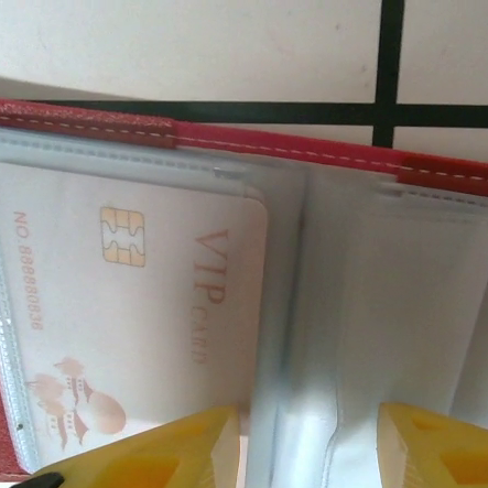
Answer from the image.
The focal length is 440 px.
1. How far are the gripper fingertips from the white VIP card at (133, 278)? Answer in a sentence.
Distance is 0.048 meters.
